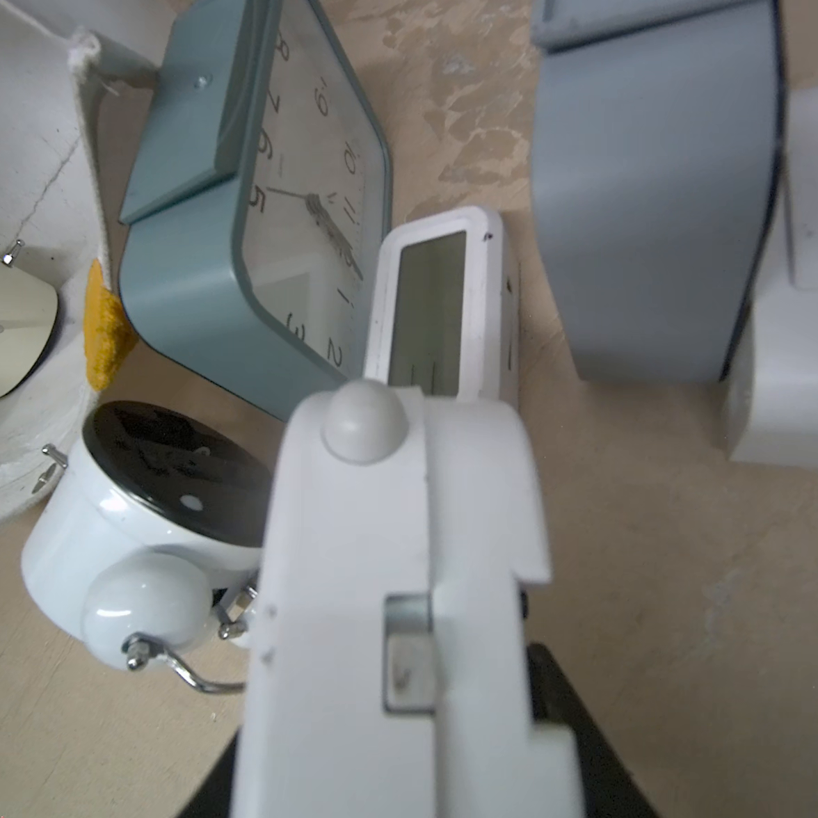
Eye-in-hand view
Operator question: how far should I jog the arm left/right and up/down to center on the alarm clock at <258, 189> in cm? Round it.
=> Move 5 cm left and 8 cm up.
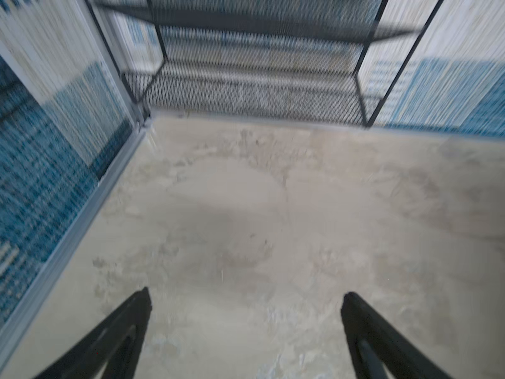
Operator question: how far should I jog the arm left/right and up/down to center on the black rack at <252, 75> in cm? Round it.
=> Move 1 cm right and 8 cm up.
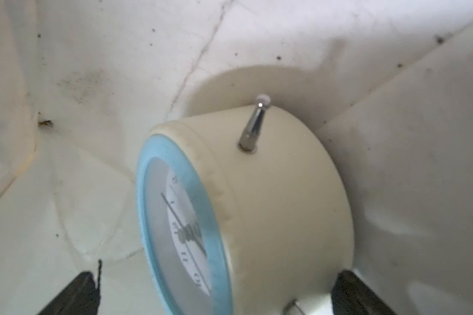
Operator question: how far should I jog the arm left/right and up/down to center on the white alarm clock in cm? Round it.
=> Move 1 cm right and 3 cm up.
